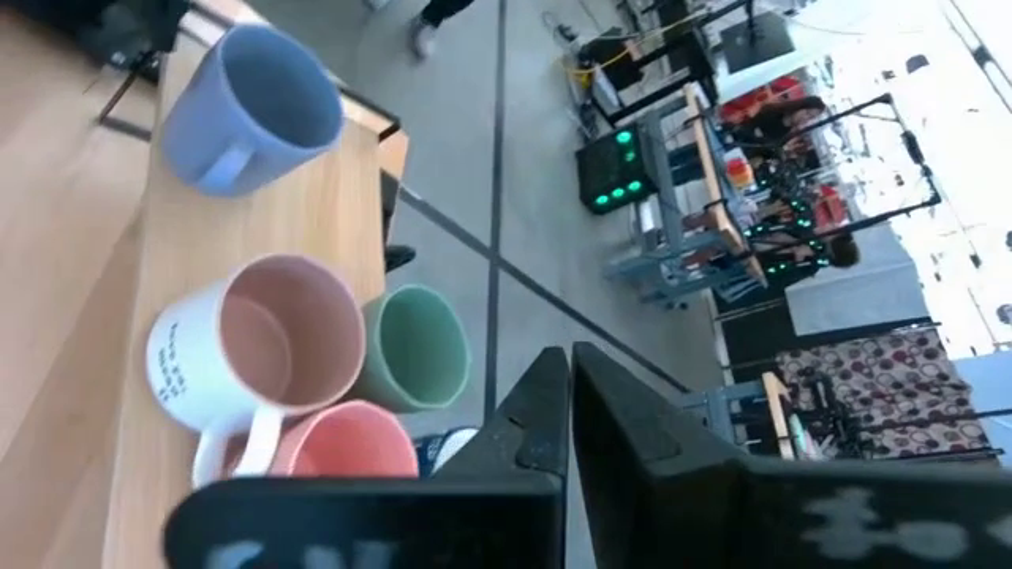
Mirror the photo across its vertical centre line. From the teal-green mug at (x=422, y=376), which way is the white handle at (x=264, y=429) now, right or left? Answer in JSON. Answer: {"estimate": "right"}
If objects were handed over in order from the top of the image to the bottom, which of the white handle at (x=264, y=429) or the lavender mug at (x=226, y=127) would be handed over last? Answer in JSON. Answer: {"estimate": "the white handle"}
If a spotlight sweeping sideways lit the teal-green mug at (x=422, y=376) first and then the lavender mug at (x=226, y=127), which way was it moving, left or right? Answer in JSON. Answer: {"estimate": "left"}
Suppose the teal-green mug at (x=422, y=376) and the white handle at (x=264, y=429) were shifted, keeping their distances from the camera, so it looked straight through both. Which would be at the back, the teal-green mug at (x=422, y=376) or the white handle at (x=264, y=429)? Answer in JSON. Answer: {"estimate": "the teal-green mug"}
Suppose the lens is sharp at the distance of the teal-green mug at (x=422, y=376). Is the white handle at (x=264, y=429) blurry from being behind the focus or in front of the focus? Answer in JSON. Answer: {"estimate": "in front of the focus"}
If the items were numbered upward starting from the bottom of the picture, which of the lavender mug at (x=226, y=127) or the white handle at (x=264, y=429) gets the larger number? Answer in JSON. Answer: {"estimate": "the lavender mug"}
